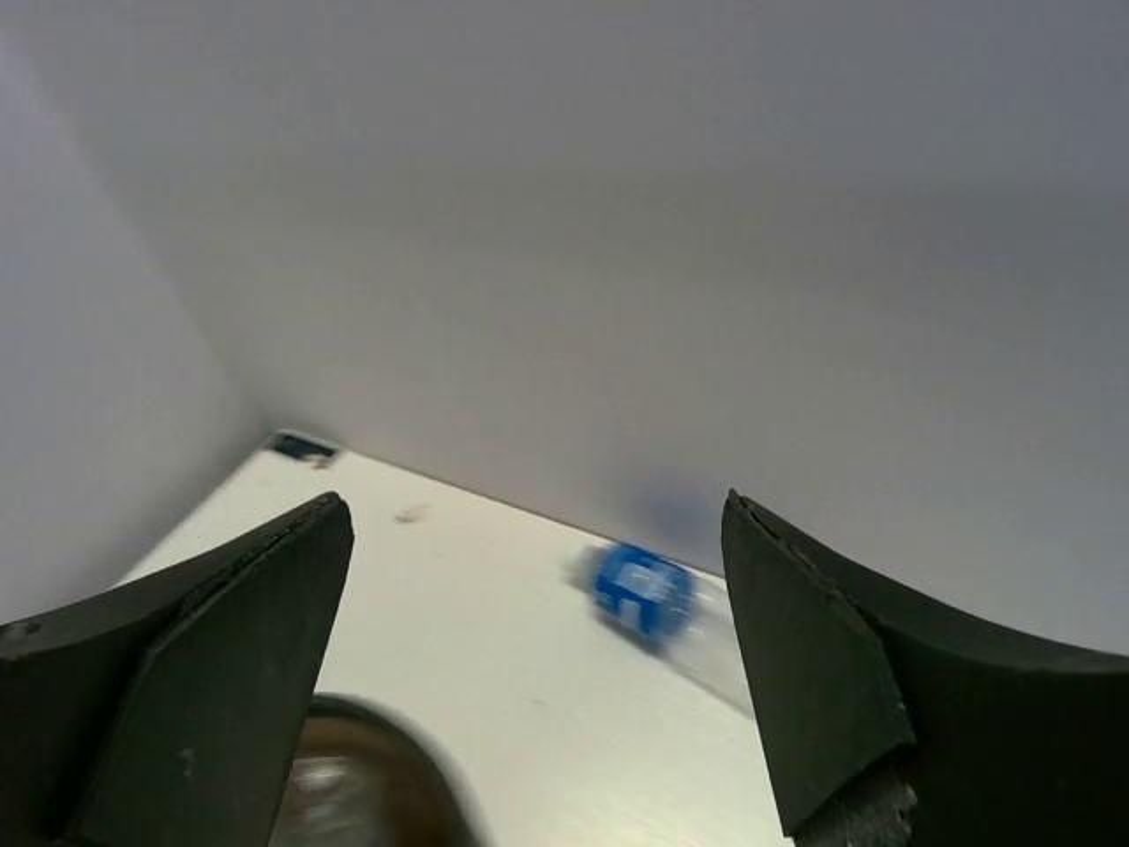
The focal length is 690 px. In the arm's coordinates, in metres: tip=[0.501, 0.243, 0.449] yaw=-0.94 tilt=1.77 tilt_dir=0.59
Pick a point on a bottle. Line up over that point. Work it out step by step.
Bottle: pixel (672, 609)
Spot straight below the gripper: below the picture
Gap right in the picture ≈ 0.027 m
Gap up in the picture ≈ 0.233 m
Picture right, in the arm's axes = (cos(yaw), sin(yaw)) = (cos(-0.94), sin(-0.94)) = (0.590, -0.808)
Picture up, in the arm's axes = (-sin(yaw), cos(yaw)) = (0.808, 0.590)
Move = gap right × picture right + gap up × picture up = 0.027 × (0.590, -0.808) + 0.233 × (0.808, 0.590) = (0.204, 0.116) m
Goal = tip + move = (0.501, 0.243) + (0.204, 0.116) = (0.705, 0.359) m
Distance to move = √(0.204² + 0.116²) = 0.235 m
Lined up already (within 0.02 m)? 0.235 ≥ 0.02, so no
